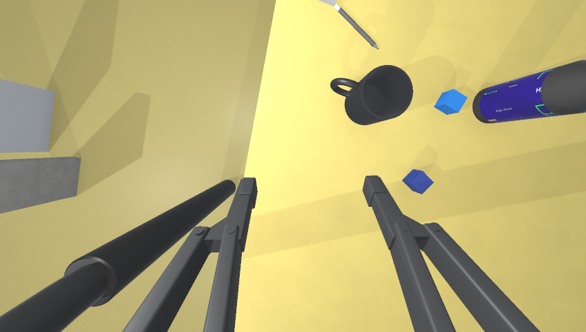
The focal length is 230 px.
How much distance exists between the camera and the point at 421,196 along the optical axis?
15.82 inches

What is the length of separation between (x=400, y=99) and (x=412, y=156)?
0.12 metres

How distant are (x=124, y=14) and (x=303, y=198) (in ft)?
4.77

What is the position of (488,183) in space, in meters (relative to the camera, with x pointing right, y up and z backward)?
(0.350, -0.032, -0.403)

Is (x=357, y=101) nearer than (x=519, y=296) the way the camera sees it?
Yes

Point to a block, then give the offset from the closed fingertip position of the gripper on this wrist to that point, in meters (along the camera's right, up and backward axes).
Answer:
[450,102], offset (0.242, 0.114, -0.218)

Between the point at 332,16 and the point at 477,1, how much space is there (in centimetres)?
24.4

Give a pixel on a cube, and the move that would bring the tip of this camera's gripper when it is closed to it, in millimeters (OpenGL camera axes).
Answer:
(417,181), offset (194, -14, -227)

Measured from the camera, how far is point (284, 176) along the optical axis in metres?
0.39

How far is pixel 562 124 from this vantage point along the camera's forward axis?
0.40 metres

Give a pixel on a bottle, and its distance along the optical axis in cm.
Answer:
(535, 95), 29.2 cm

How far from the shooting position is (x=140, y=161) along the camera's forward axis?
1237 mm

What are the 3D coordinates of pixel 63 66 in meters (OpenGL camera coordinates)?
(-1.204, 0.525, -1.184)

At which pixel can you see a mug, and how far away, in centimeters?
(378, 95), 38.1 centimeters

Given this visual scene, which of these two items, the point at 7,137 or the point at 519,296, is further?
the point at 7,137

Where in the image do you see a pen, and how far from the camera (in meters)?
[356,26], 0.368 meters

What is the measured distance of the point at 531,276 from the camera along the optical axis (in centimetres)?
42.0

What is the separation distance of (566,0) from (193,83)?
130.7cm

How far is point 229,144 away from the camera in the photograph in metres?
1.24

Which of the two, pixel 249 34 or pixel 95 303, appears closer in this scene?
pixel 95 303

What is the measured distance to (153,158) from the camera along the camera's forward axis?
48.70 inches

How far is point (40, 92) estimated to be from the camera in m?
1.12
